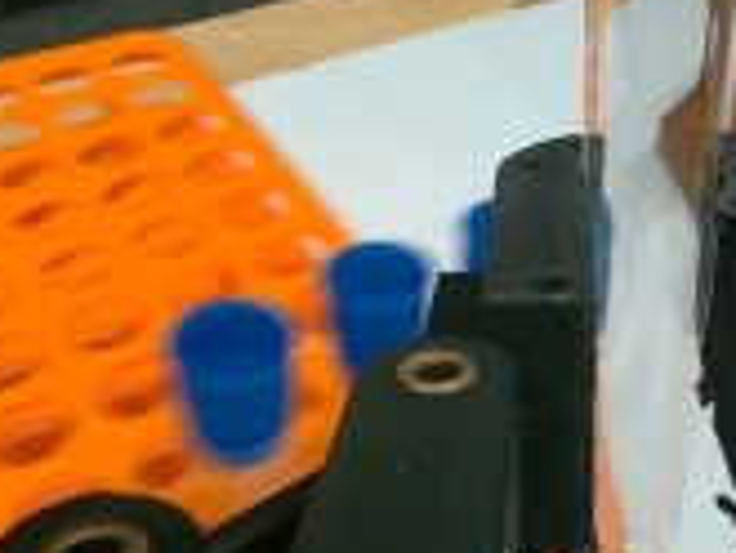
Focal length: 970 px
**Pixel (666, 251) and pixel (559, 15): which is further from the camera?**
pixel (559, 15)

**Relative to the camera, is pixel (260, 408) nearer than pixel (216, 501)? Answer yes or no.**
Yes

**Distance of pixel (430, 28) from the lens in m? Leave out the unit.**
0.483

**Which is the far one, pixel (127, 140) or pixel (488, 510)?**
pixel (127, 140)

